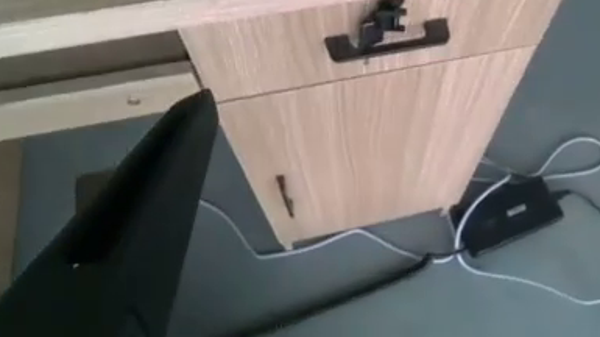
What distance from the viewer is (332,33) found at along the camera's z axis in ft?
1.40

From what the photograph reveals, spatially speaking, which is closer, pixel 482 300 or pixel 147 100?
pixel 147 100

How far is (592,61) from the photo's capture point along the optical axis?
116.2 centimetres

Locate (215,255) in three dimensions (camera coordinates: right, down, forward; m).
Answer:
(-0.158, 0.166, 1.037)

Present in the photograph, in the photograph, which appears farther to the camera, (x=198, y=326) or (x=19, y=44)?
(x=198, y=326)

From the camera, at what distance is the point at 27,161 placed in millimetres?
1066

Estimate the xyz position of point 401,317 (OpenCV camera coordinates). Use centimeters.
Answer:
(19.3, 28.0, 96.5)

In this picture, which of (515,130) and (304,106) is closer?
(304,106)

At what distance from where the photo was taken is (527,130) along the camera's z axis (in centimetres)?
110.4

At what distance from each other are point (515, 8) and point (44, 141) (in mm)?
961

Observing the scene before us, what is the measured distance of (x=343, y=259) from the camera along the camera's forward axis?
1.01 metres

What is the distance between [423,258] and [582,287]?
0.32 m

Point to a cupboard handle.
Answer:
[387, 27]

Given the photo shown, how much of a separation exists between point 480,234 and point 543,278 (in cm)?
15.0

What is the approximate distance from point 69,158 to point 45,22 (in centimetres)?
78.1

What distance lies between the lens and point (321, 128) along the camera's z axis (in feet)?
1.94

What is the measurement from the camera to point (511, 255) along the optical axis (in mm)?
990

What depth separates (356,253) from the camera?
101.2 centimetres
